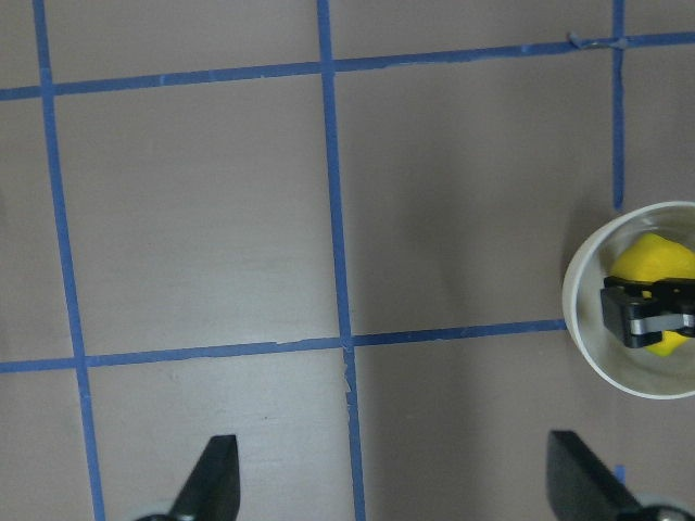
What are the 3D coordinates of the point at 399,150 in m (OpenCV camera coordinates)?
(0.042, -0.096, 0.431)

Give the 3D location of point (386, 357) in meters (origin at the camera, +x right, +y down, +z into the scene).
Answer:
(0.032, 0.085, 0.449)

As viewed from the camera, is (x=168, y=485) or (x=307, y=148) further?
(x=168, y=485)

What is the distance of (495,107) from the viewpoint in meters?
0.427

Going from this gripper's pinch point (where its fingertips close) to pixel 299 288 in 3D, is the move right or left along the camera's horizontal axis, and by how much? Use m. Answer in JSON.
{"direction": "left", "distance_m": 0.057}

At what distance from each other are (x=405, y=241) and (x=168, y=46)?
25.9 cm

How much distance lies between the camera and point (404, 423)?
0.455 meters

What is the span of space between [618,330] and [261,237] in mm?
289

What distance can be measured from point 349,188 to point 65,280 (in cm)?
26.2

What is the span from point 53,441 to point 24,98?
0.304 m

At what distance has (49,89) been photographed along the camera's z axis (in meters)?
0.426

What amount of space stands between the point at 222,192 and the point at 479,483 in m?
0.349

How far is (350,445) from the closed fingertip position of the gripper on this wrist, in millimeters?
316

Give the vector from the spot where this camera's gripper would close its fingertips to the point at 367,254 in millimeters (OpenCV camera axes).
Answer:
(3, -64, 279)

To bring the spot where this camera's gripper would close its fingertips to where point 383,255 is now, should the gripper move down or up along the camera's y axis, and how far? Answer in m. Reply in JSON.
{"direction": "up", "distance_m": 0.064}

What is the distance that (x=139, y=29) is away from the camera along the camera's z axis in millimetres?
421

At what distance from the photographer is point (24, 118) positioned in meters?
0.429

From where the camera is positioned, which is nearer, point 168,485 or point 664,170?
point 664,170

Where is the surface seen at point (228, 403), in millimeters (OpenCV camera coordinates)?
(-109, 127, 453)

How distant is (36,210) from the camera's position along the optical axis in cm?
43.6

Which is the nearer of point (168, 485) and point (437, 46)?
point (437, 46)

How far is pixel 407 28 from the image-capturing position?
0.421m

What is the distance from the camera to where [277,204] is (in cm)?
43.5

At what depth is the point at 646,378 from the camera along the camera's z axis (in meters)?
0.398

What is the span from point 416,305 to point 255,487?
8.78 inches
